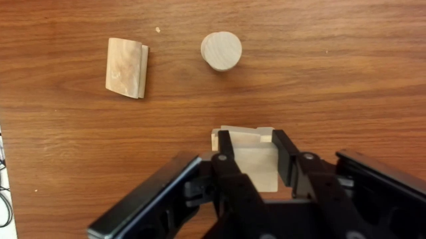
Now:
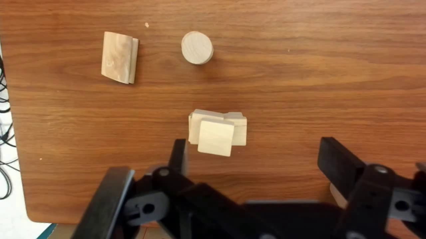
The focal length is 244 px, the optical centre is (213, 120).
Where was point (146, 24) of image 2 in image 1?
[157, 29]
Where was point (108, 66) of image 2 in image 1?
[114, 78]
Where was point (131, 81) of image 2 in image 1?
[141, 95]
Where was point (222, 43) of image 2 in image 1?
[246, 46]
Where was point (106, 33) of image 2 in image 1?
[110, 39]
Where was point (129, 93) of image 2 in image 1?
[139, 110]
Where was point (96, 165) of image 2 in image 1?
[100, 195]
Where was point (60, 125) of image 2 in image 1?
[58, 151]
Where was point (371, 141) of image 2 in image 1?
out of view
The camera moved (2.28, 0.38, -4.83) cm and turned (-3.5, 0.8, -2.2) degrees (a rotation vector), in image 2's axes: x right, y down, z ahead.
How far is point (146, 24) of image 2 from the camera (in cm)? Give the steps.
Same point in image 1: (157, 29)
Lens distortion: small
Corrected for the turn = (157, 29) rotated by (3.5, -0.8, 2.2) degrees = (156, 9)
Parallax in y = 9 - 24 = -15 px
Pixels from centre = 9 - 120 = -111 px
Depth = (focal length * move down - pixels from centre * move ahead) / parallax = (244 * 0.38 - (-111) * (-4.83)) / (-15) = (92.72 - 536.13) / (-15) = -443.41 / (-15) = 29.6 cm
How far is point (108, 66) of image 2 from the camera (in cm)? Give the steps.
Same point in image 1: (114, 78)
Lens distortion: small
Corrected for the turn = (114, 78) rotated by (3.5, -0.8, 2.2) degrees = (111, 58)
Parallax in y = 58 - 66 = -8 px, too small to triangulate
Depth by eye ≈ 27.3 cm
